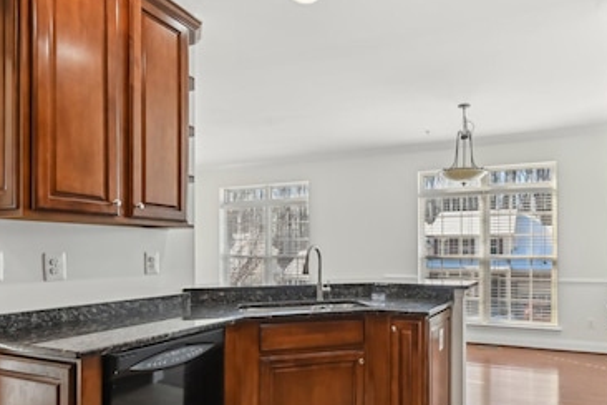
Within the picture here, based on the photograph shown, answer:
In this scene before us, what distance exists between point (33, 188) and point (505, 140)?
534cm

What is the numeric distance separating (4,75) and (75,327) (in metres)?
1.06

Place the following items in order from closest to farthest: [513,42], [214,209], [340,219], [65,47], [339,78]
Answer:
[65,47]
[513,42]
[339,78]
[340,219]
[214,209]

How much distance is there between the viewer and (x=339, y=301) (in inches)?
116

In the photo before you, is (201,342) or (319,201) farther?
(319,201)

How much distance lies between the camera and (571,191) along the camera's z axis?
5232 mm

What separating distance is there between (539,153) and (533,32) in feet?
9.56

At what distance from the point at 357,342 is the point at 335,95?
2.76 meters

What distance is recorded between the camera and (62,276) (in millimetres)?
2263

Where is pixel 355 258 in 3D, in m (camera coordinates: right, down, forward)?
(0.83, 0.87, 6.78)

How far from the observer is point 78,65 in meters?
2.12

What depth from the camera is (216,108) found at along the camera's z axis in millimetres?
5196

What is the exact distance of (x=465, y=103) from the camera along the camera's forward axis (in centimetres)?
453

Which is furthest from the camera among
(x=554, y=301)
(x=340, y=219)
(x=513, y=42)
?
(x=340, y=219)

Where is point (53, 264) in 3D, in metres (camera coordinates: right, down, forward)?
(-1.13, 0.30, 2.23)

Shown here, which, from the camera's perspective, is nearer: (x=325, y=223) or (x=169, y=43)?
(x=169, y=43)

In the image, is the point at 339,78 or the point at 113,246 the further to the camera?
the point at 339,78

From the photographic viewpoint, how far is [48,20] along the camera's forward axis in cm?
202

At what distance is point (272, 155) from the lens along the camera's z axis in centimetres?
731

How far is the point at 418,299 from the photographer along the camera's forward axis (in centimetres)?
292

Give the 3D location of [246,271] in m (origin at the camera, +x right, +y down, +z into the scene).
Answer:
(-0.95, 1.24, 8.04)

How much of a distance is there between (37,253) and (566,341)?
216 inches

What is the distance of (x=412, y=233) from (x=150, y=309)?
14.6 feet
